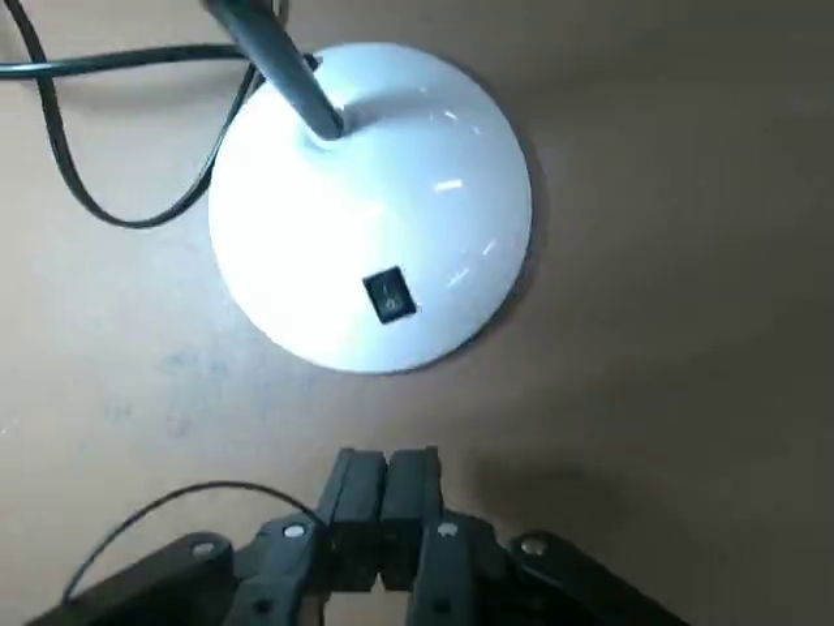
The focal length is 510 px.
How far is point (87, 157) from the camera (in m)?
0.228
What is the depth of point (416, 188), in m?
0.199
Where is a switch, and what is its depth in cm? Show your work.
Position in the image: (388, 295)
Edge pixels: (379, 271), (399, 318)
Size in the image = sqrt((399 - 379)**2 + (318 - 271)**2) = 51 px
Real size ~ 2.0 cm
Depth = focal length * real size / size in the image = 510 * 2.0 / 51 = 20.0 cm
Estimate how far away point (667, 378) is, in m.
0.220
